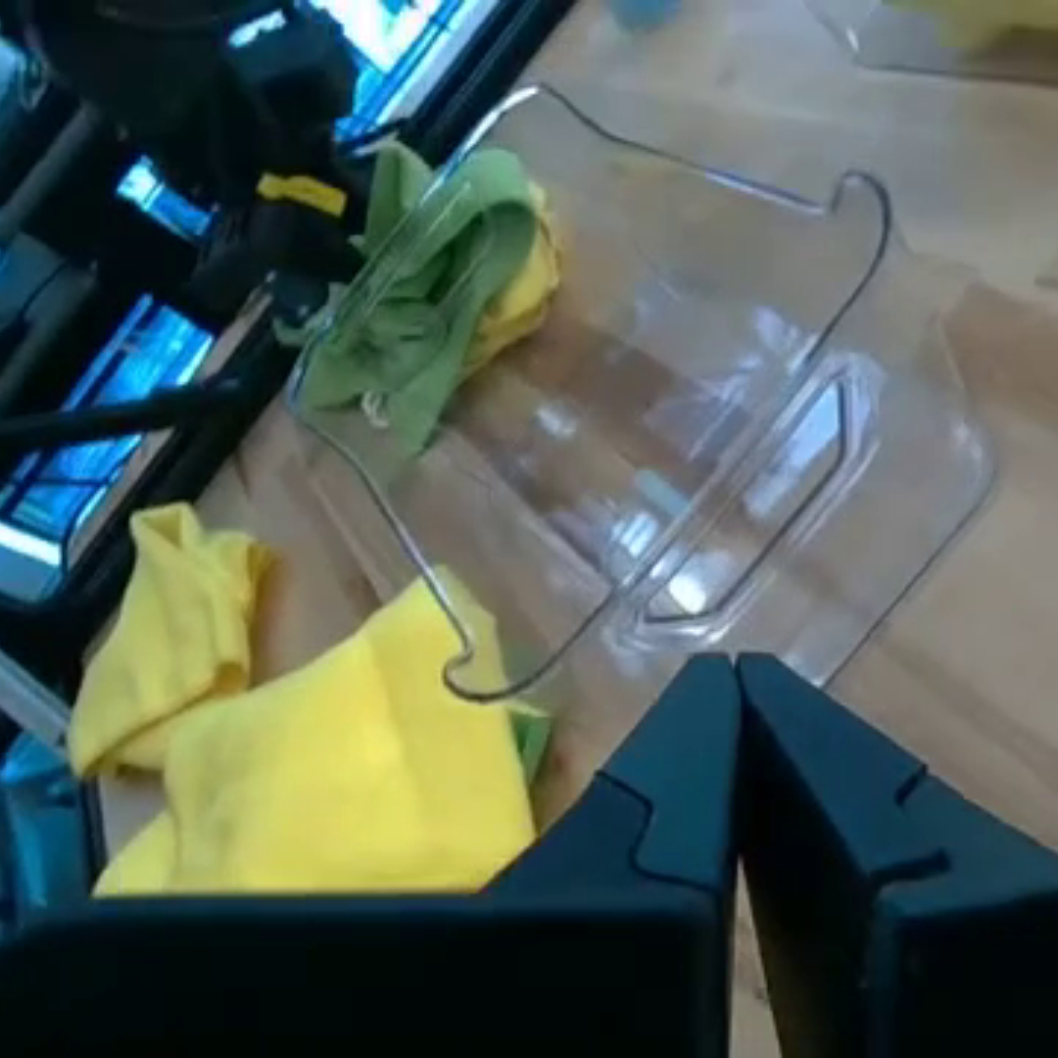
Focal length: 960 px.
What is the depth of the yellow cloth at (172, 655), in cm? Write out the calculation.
Real size ≈ 14.1 cm
Edge pixels: (140, 765), (210, 532)
Size in pixels = √((210 − 140)² + (765 − 532)²) = 243 px
Depth = focal length × real size / size in pixels = 960 × 14.1 / 243 = 55.7 cm
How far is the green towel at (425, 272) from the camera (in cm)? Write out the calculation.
Real size ≈ 15.0 cm
Edge pixels: (373, 401), (476, 150)
Size in pixels = √((476 − 373)² + (401 − 150)²) = 271 px
Depth = focal length × real size / size in pixels = 960 × 15.0 / 271 = 53.1 cm
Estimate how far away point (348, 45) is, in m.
0.485
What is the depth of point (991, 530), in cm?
29.4
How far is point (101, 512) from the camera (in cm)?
77.3
